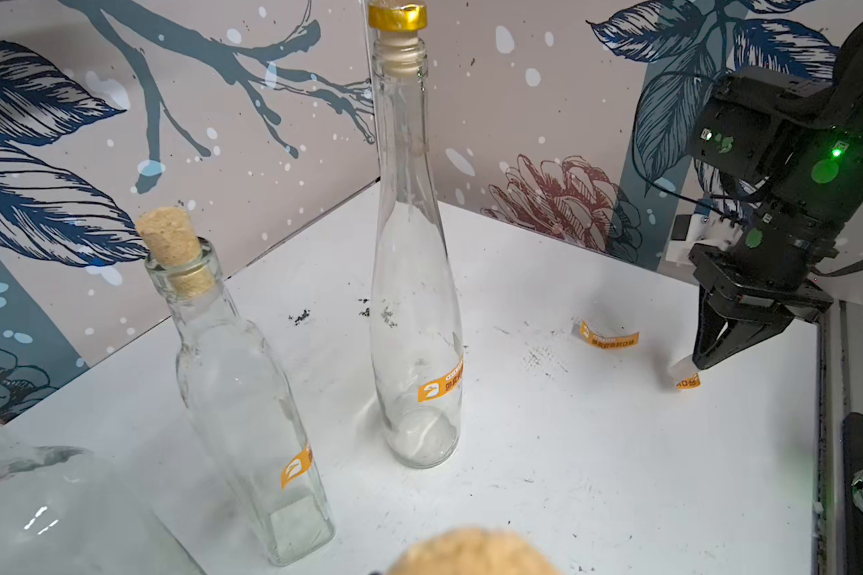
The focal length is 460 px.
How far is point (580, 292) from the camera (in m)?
0.617
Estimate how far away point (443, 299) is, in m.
0.325
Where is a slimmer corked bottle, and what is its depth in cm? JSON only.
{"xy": [234, 383], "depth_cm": 24.5}
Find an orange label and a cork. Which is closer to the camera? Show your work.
Orange label: pixel (436, 389), depth ≈ 35.4 cm
Cork: pixel (166, 229), depth ≈ 19.9 cm
Comparison: 19.9 < 35.4
Closer to the camera: cork
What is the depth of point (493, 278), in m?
0.640
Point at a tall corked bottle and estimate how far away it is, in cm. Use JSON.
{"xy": [414, 290], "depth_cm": 31.1}
